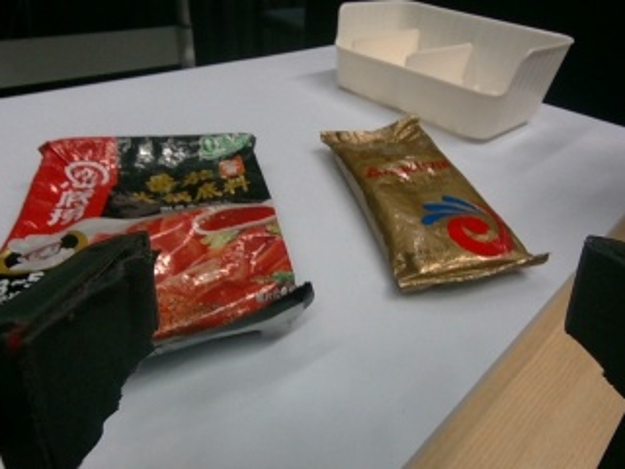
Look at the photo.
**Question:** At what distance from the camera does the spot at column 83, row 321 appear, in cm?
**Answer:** 6.4 cm

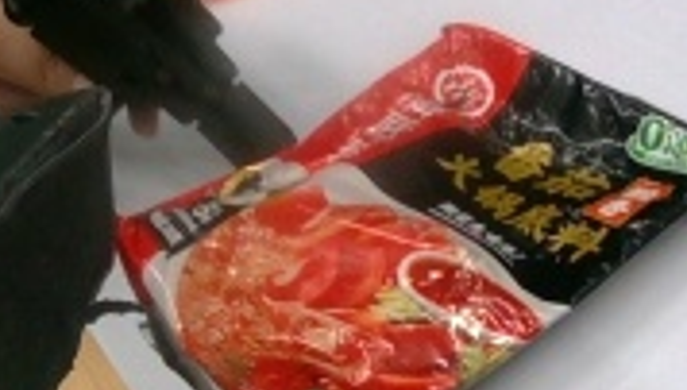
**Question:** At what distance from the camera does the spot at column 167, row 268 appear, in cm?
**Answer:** 31.5 cm

